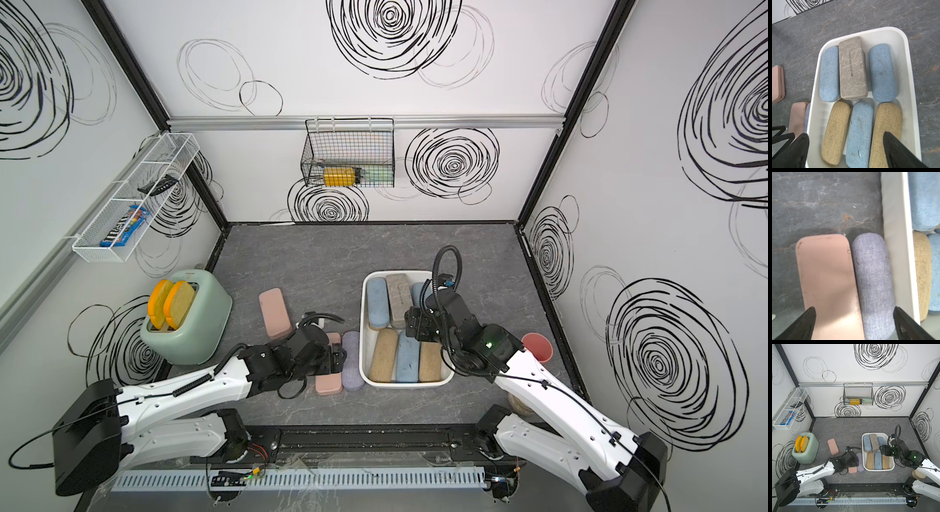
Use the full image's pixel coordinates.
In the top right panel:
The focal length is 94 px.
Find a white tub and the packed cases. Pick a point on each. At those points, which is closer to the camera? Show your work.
White tub: at (909, 87), depth ≈ 19.0 cm
Packed cases: at (853, 68), depth ≈ 24.4 cm
Compare the depths: 19.0 < 24.4
Closer to the camera: white tub
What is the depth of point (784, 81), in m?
0.447
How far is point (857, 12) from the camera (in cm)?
38.7
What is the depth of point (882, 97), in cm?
24.1
